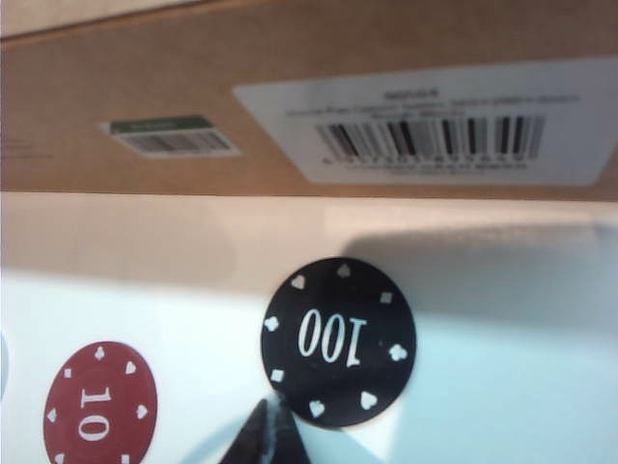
the black chip @ x=337, y=339 or the rectangular box @ x=309, y=97 nearer to camera
Answer in a sentence. Answer: Measured from the camera, the closer of the black chip @ x=337, y=339 and the rectangular box @ x=309, y=97 is the rectangular box.
Compute the depth difference, the spot at pixel x=322, y=228 minus the spot at pixel x=578, y=425. Answer in a sentence. Answer: The spot at pixel x=322, y=228 sits deeper in the scene than the spot at pixel x=578, y=425, by 0.029 m.
Camera-to-spot at pixel x=209, y=171 range? Answer in a sentence. Answer: The camera is separated from the spot at pixel x=209, y=171 by 0.113 m.
Measure the straight-line distance from the rectangular box @ x=309, y=97 to the black chip @ x=337, y=339. Answer in a sentence. Answer: The 3D distance between the rectangular box @ x=309, y=97 and the black chip @ x=337, y=339 comes to 0.060 m.
